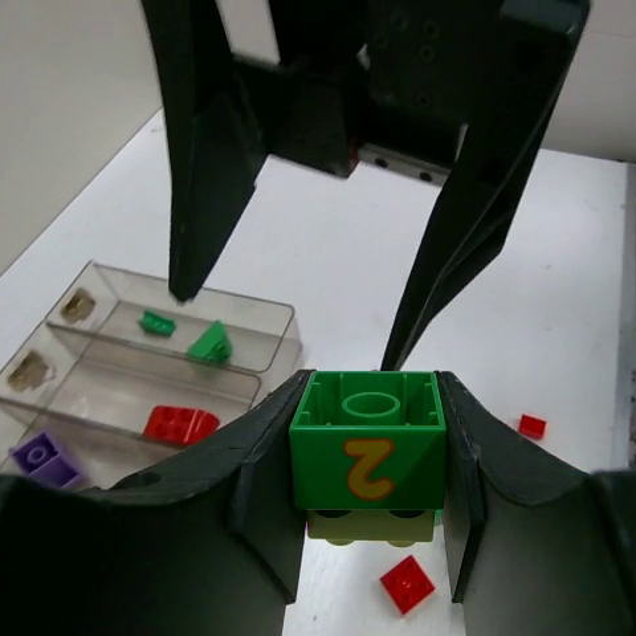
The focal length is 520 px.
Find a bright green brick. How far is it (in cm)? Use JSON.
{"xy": [367, 431], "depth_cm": 10.3}
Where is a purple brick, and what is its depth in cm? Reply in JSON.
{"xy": [40, 457], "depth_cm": 44.0}
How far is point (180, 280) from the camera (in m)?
0.194
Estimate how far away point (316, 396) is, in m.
0.129
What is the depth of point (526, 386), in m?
0.516
